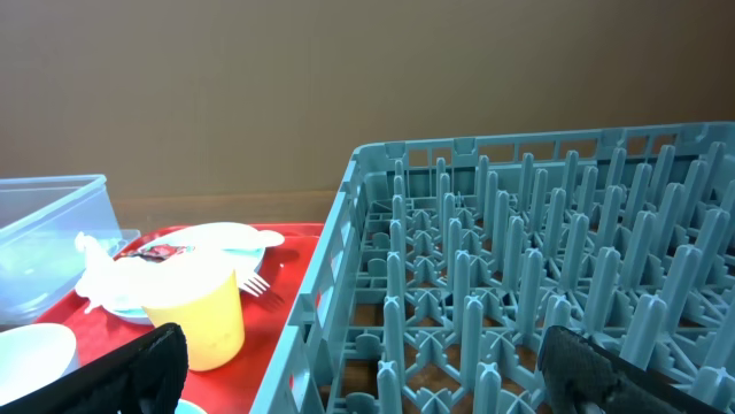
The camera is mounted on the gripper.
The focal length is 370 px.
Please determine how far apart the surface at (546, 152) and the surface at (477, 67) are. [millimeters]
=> 157 millimetres
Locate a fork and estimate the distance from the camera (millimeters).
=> (255, 283), 385 millimetres
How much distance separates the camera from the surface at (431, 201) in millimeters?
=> 511 millimetres
